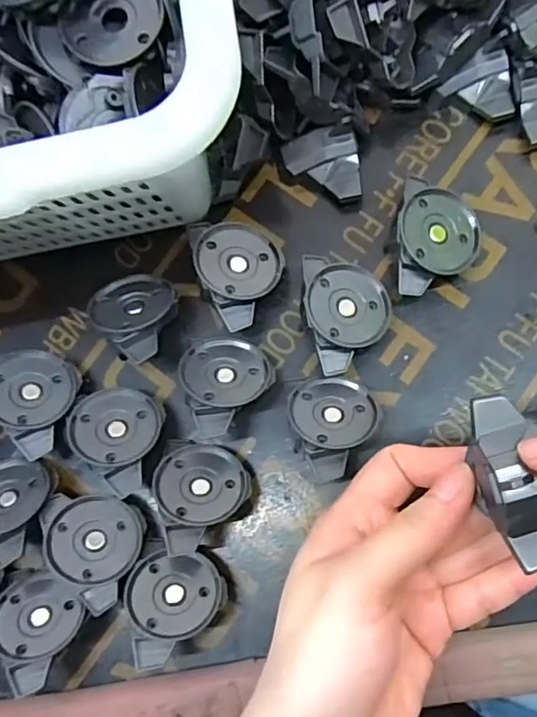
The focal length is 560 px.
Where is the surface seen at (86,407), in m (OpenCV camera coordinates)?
(-0.089, 0.026, 0.286)

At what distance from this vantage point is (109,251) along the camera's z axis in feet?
1.060

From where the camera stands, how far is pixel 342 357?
0.889ft

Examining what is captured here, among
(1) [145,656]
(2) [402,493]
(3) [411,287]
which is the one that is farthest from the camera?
(3) [411,287]

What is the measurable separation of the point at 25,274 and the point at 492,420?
264 millimetres

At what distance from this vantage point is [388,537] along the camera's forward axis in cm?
17.7

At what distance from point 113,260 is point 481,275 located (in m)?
0.196

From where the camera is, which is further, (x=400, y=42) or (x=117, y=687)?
(x=400, y=42)

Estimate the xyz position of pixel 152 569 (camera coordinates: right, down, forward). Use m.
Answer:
(-0.055, 0.101, 0.262)

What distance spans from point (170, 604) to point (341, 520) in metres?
0.107

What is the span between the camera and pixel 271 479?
0.278m

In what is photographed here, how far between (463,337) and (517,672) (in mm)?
161

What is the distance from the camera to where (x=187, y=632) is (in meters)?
0.247

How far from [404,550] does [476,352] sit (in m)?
0.134

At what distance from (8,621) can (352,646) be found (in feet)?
0.601

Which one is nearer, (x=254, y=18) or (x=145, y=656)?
(x=145, y=656)

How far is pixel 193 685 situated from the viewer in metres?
0.259

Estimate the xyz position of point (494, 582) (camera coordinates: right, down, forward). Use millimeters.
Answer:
(85, 84, 194)

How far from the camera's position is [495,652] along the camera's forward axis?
229mm

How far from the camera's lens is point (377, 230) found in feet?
0.990

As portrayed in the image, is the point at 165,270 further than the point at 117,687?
Yes

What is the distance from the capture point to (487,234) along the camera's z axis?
0.947ft

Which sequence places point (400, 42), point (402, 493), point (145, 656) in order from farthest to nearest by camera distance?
point (400, 42) > point (145, 656) > point (402, 493)
